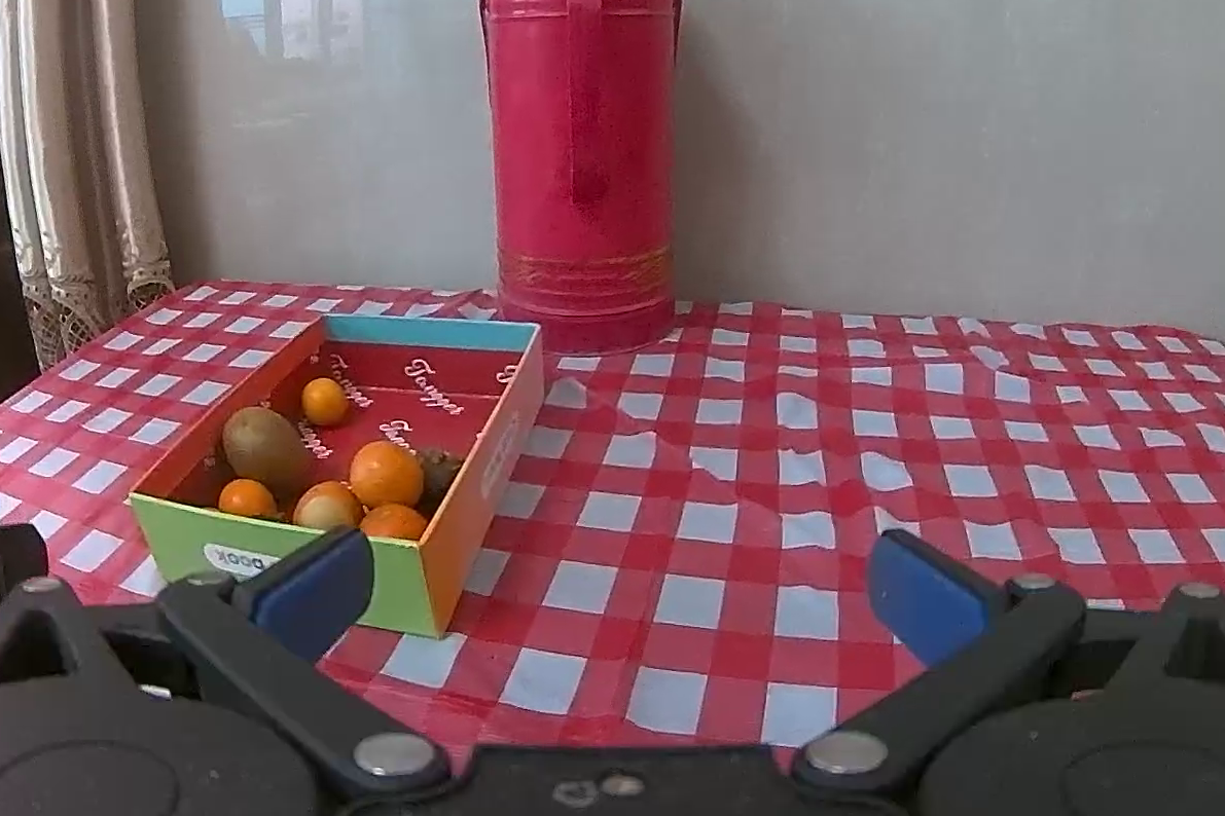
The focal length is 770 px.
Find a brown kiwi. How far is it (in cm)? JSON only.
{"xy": [265, 446], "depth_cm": 39.2}
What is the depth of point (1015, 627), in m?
0.075
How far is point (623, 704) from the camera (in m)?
0.296
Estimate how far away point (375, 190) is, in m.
0.753
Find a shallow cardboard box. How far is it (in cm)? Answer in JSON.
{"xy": [459, 542], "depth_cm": 35.2}
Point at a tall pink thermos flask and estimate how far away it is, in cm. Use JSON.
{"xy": [584, 110], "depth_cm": 51.0}
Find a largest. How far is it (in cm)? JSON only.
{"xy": [387, 475], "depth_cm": 37.4}
